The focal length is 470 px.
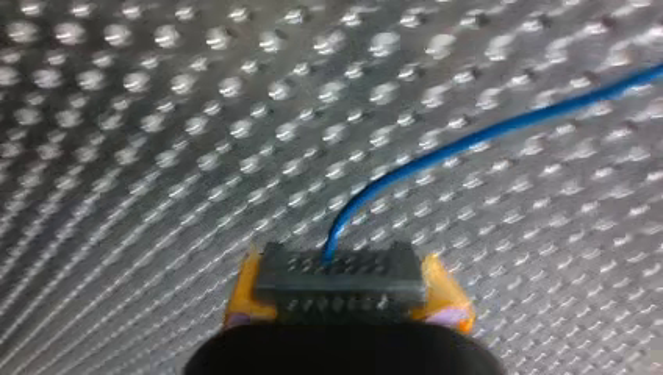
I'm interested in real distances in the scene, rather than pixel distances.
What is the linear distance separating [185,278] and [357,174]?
0.142 m

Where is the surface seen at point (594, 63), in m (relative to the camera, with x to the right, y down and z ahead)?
(0.090, -0.047, 0.162)

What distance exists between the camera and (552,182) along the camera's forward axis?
0.199 meters

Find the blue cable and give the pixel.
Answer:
(468, 141)

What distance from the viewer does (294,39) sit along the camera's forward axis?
6.77 inches

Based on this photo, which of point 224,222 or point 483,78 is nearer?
point 483,78

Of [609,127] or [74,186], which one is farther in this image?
[74,186]

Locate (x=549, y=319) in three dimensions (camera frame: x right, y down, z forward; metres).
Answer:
(0.121, 0.066, 0.264)

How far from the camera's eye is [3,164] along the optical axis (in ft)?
0.791

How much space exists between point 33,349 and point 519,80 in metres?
0.426

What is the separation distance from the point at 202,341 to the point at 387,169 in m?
0.214

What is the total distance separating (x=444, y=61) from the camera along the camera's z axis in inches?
6.68

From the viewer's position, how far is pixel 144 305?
1.048 ft

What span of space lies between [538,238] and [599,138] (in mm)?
59

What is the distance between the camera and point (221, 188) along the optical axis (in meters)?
0.230

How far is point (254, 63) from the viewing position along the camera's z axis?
181 mm

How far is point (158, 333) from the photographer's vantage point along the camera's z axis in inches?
13.52

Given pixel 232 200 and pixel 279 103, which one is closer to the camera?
pixel 279 103
